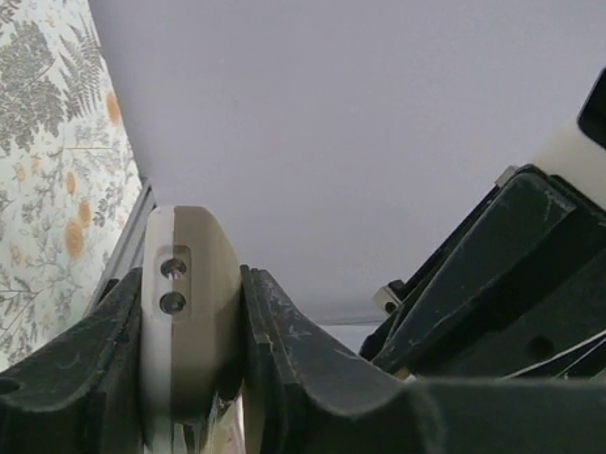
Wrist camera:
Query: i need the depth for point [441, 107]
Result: Somewhere near 735 millimetres.
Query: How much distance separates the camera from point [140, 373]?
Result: 100 millimetres.
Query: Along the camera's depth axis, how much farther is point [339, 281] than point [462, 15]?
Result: It's 205 millimetres deeper.
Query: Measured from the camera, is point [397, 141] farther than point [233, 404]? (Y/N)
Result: Y
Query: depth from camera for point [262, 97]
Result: Somewhere near 718 millimetres.
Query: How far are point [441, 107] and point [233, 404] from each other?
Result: About 665 millimetres.
